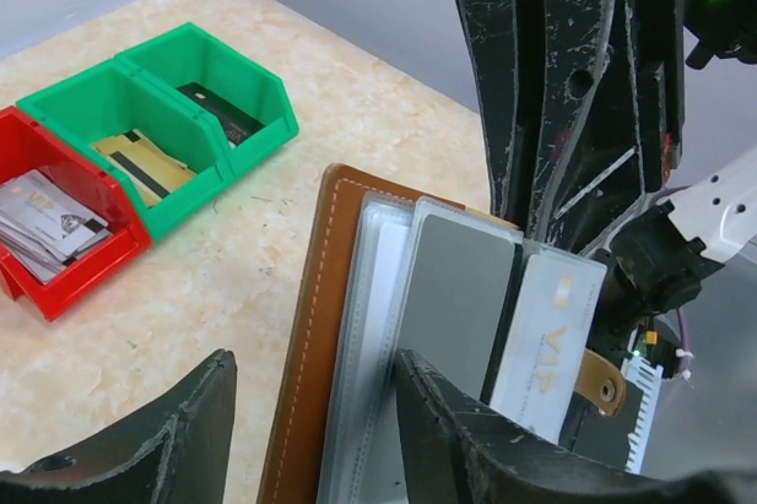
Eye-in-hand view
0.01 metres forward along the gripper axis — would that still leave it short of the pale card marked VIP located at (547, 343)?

Yes.

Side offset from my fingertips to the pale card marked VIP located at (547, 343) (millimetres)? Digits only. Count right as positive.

+81

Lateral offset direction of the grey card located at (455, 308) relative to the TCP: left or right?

right

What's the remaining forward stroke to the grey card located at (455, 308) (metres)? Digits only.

0.017

